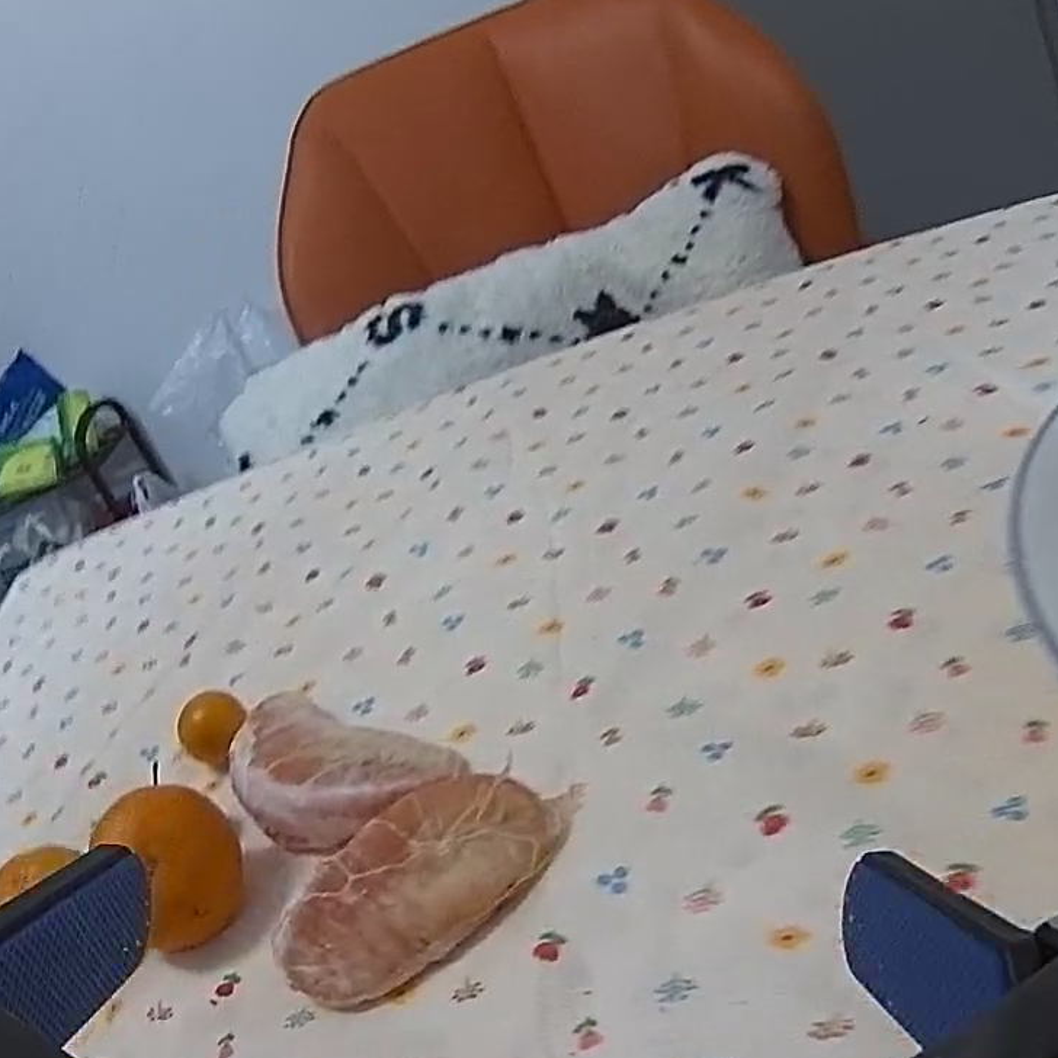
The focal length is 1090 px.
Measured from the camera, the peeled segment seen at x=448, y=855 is 24.5 cm away.
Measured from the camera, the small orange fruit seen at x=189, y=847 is 26.3 cm away.
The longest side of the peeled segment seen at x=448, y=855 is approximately 7.2 cm.
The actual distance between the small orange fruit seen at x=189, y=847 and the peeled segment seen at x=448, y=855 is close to 6.9 cm.
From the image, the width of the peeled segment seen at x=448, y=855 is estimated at 3.6 cm.
